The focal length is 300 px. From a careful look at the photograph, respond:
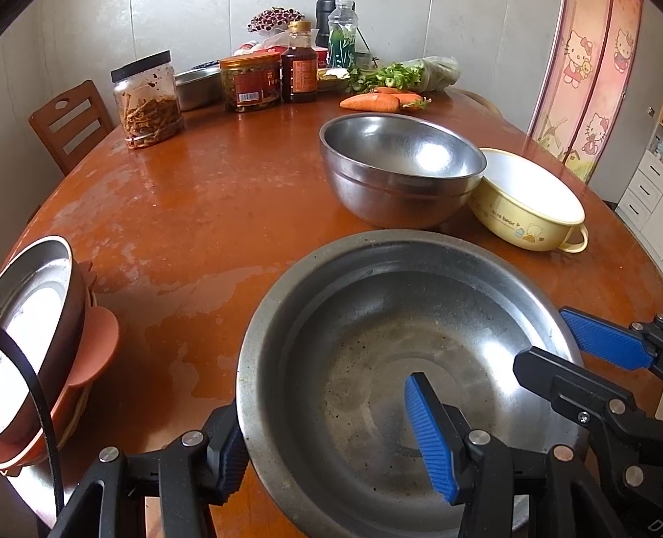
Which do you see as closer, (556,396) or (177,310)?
(556,396)

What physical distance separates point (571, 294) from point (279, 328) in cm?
22.4

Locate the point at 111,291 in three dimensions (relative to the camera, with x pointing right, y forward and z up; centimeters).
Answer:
(-15.8, 17.4, -1.2)

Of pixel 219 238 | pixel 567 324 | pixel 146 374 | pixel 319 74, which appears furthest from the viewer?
pixel 319 74

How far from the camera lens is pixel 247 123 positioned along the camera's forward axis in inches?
15.20

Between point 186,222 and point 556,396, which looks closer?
point 556,396

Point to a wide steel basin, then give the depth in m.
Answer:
(370,350), 0.145 m

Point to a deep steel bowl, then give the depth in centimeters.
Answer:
[400, 165], 22.9 centimeters

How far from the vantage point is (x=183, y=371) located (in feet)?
0.453

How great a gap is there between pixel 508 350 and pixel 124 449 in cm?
20.6

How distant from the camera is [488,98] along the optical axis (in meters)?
1.201

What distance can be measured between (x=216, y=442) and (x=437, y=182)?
0.520ft

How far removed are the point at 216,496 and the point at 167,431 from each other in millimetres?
78

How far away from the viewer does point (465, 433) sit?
0.075m

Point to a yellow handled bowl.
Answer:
[528, 203]

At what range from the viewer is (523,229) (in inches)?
7.29

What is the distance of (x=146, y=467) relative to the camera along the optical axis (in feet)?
0.197

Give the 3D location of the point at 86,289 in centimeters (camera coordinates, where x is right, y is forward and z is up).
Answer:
(-14.0, 13.0, -0.7)

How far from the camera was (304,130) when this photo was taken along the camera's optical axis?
36.0 centimetres

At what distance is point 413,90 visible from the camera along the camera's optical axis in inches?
20.74

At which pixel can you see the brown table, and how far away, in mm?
(204,214), 231 mm
